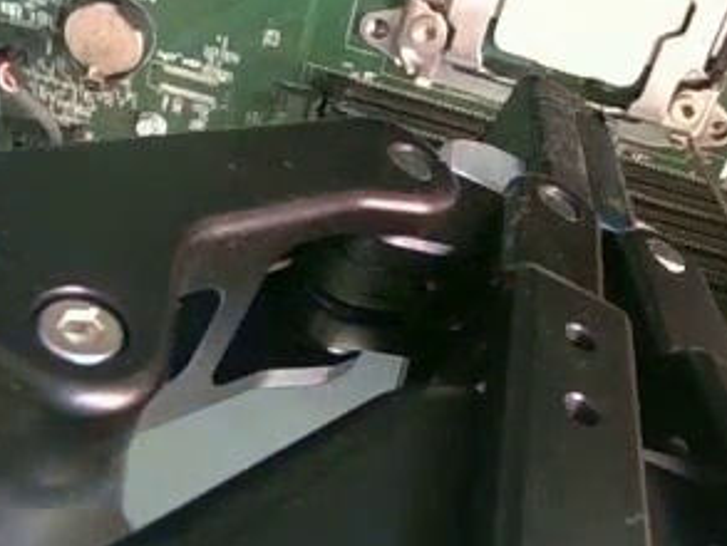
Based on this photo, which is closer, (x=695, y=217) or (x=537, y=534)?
(x=537, y=534)

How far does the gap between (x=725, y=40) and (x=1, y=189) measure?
20.5 cm

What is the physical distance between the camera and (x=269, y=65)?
0.868ft

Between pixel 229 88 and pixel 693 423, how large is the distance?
0.200 meters

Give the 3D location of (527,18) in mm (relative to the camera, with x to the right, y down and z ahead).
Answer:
(41, -63, 238)

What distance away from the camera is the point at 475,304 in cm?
11.6

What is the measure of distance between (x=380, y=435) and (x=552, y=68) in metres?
0.184

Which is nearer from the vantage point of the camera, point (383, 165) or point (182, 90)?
point (383, 165)

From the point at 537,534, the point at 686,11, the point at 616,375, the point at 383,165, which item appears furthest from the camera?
the point at 686,11

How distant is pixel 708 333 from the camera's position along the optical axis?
108mm

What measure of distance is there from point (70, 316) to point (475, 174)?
0.066 m

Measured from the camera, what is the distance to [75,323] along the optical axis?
0.241 feet

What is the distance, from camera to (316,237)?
3.98 inches

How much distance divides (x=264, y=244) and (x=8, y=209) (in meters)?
0.024

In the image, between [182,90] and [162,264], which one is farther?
[182,90]

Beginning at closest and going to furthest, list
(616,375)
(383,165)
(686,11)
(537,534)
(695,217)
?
(537,534)
(616,375)
(383,165)
(686,11)
(695,217)

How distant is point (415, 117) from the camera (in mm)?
265

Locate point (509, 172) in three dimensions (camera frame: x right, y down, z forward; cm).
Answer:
(2.0, -1.4, 13.3)

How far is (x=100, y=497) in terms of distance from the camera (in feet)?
0.246

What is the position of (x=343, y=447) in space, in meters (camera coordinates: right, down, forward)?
(-0.001, 0.014, 0.080)

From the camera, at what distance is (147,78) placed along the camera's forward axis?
0.892 ft

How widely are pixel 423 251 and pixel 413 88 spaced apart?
160mm

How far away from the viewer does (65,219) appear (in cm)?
8.2
